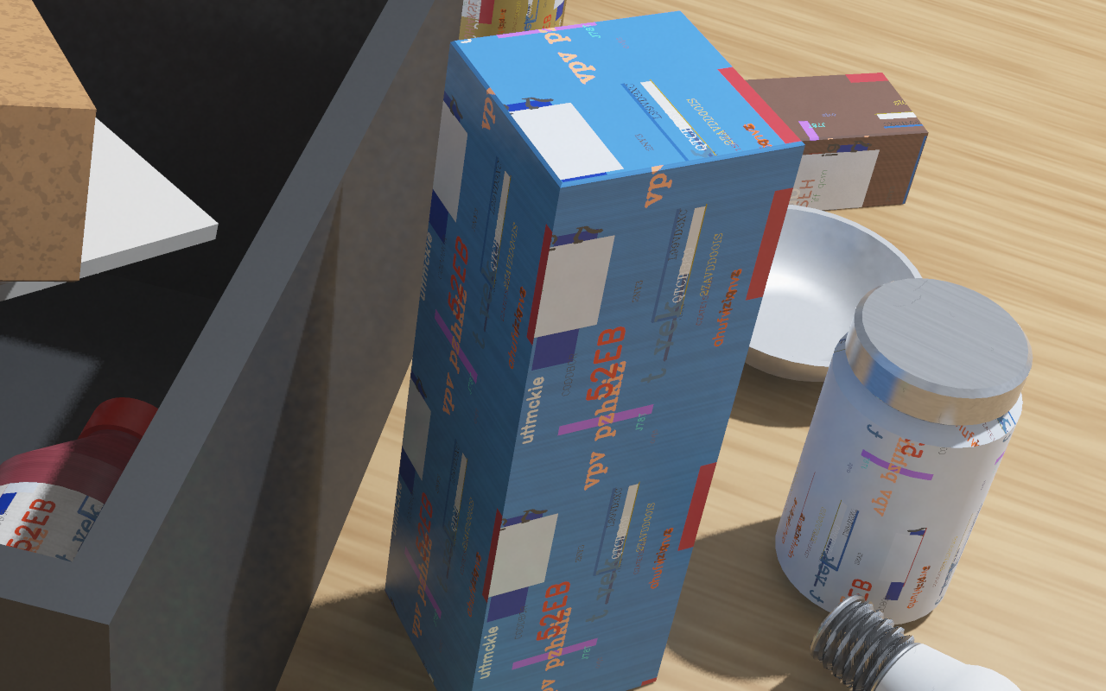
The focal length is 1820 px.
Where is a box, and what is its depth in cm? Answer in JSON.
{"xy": [578, 346], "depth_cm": 45.2}
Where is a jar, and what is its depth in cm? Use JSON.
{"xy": [903, 446], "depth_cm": 54.8}
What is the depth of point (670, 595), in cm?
54.6
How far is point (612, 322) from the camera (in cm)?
45.2
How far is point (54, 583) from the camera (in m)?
0.354
